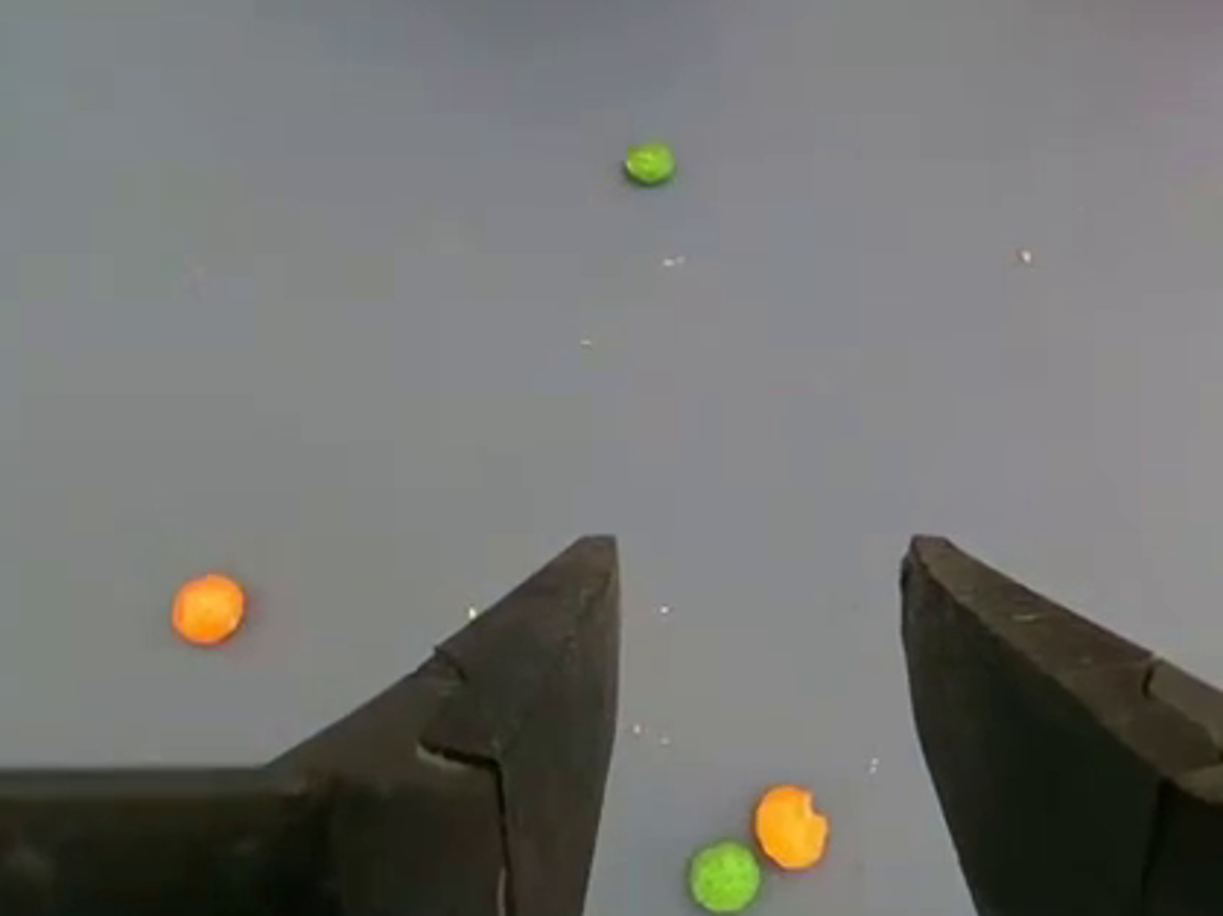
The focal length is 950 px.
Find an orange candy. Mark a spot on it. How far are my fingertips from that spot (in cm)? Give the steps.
Where the fingertips would meet: at (770, 571), depth: about 10.9 cm
Orange candy: at (786, 824), depth: about 20.2 cm
Ahead = object depth - fingertip depth = 20.2 - 10.9 = 9.3 cm
Right of the fingertips: about 1.3 cm
Down from the fingertips: about 7.0 cm
Straight-line distance = sqrt(ahead^2 + right^2 + down^2) = sqrt(9.3^2 + 1.3^2 + 7.0^2) = 11.7 cm
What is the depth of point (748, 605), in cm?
22.7
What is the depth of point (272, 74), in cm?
27.4
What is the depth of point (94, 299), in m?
0.233
